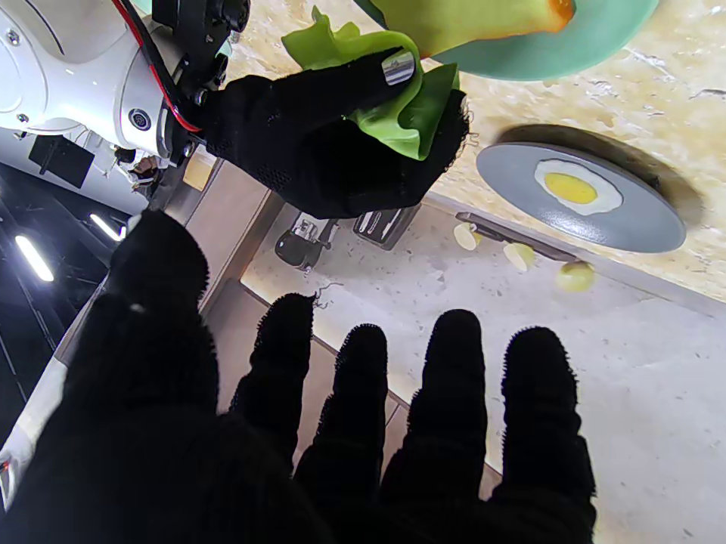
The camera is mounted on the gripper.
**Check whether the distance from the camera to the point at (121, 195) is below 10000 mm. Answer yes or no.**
yes

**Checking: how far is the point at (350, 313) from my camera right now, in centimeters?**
73.2 cm

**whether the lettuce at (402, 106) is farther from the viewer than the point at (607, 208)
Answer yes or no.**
no

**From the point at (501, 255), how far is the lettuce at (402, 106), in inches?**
19.6 in

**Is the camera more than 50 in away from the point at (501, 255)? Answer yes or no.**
no

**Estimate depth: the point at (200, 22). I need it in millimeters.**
203 mm

